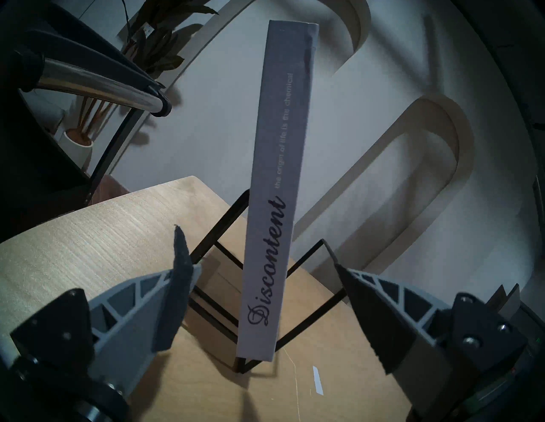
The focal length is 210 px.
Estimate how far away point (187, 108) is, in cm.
139.4
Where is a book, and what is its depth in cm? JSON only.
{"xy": [277, 188], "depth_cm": 12.3}
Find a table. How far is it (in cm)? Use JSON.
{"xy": [88, 236], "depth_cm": 17.5}
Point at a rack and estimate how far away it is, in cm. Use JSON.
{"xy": [227, 220], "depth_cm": 16.1}
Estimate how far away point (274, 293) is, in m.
0.139
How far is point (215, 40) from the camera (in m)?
1.276
